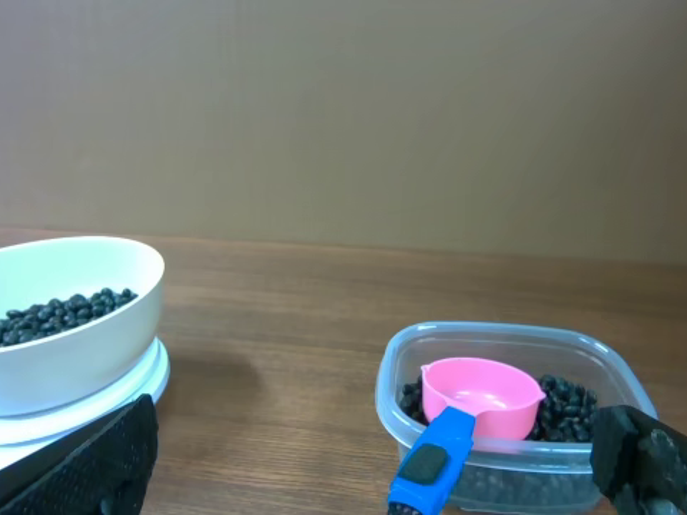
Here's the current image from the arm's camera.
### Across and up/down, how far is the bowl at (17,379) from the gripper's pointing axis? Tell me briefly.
You'd move 21.0 cm to the left and 10.2 cm down.

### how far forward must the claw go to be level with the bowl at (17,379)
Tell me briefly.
13.7 cm along the approach axis.

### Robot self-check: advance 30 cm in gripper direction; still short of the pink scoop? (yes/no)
No

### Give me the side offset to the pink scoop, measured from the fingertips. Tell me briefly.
Close to 6.3 cm to the right.

